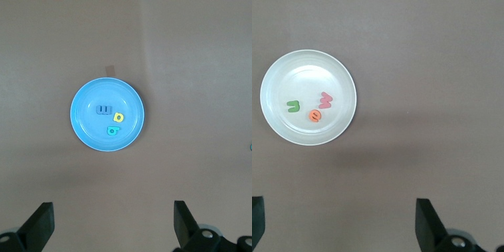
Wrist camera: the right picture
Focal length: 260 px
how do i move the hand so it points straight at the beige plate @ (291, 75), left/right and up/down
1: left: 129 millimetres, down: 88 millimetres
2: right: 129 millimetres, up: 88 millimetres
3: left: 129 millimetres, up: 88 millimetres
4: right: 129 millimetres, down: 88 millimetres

3: left: 129 millimetres, up: 88 millimetres

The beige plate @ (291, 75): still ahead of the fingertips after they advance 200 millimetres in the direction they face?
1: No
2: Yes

2: Yes

